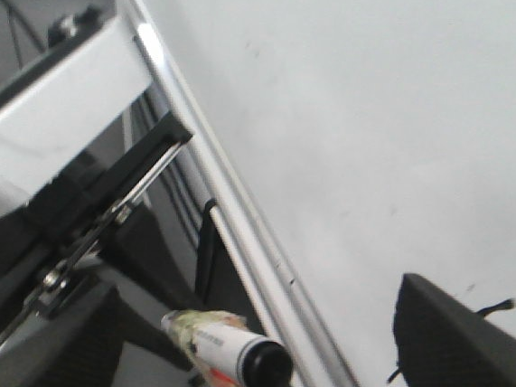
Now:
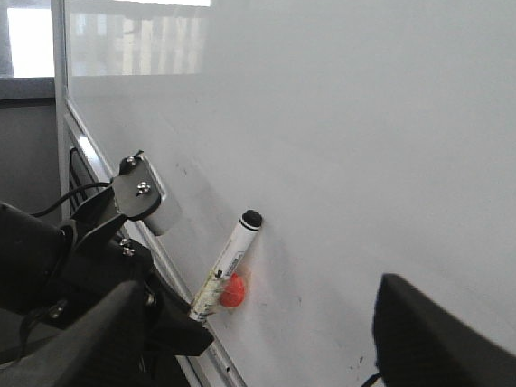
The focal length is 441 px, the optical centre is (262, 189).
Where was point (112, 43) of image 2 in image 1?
out of view
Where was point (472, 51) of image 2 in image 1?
out of view
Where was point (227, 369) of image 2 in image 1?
[290, 282]
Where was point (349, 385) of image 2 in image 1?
hidden
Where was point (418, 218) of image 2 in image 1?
out of view
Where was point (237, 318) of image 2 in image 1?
[307, 228]
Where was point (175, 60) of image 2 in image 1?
out of view
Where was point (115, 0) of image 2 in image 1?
out of view
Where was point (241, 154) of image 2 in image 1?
[332, 27]
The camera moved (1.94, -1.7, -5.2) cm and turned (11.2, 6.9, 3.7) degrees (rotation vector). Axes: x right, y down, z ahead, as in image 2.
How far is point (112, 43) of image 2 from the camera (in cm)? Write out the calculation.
Match in image 1: out of view, so can't triangulate
Estimated depth ≈ 53.4 cm
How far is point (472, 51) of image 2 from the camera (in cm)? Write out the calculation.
Match in image 1: out of view, so can't triangulate
Estimated depth ≈ 17.2 cm
